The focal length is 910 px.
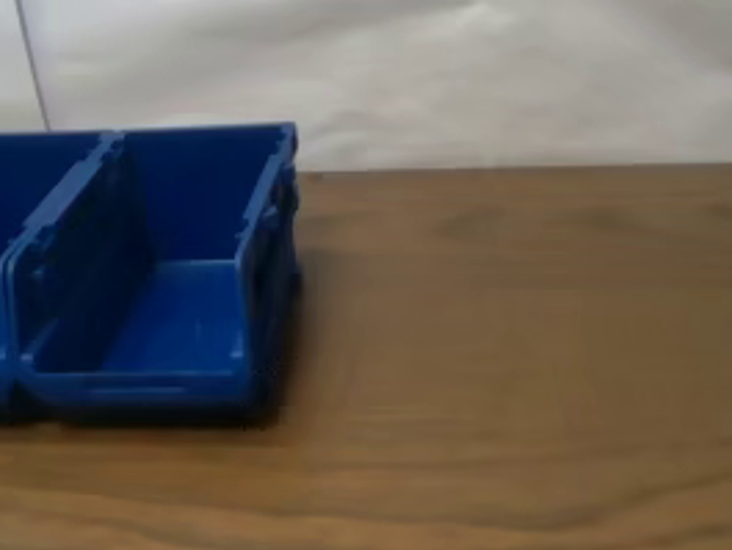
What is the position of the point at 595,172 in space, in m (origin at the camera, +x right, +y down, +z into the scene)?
(0.151, -0.067, 0.600)

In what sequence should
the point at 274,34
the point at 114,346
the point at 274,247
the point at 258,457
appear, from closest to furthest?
the point at 258,457 < the point at 274,247 < the point at 114,346 < the point at 274,34

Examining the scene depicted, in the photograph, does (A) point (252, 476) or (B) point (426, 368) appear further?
(B) point (426, 368)

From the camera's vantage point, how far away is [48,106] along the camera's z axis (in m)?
0.60

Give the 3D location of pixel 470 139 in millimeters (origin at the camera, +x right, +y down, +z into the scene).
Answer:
(69, -88, 593)

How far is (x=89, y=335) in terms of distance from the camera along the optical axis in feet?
1.37

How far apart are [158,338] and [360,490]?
146mm

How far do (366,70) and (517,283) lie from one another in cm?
18.1

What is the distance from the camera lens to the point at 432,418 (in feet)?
1.27

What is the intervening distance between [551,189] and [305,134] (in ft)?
0.54

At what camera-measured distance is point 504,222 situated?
0.55m

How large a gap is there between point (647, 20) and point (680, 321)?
8.06 inches

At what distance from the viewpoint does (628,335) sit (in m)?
0.43

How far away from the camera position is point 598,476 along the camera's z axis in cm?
35.2

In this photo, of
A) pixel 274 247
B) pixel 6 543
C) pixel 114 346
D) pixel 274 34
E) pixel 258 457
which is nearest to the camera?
pixel 6 543

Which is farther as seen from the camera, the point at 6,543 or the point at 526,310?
the point at 526,310

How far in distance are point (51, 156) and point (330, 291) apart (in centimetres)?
16.9

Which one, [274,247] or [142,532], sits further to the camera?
[274,247]

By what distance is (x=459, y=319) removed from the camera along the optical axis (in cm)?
45.5

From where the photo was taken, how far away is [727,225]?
529 millimetres

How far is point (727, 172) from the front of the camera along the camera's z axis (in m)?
0.59

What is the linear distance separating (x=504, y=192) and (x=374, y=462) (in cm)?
26.7

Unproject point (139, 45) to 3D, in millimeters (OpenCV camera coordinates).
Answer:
(-144, -146, 578)
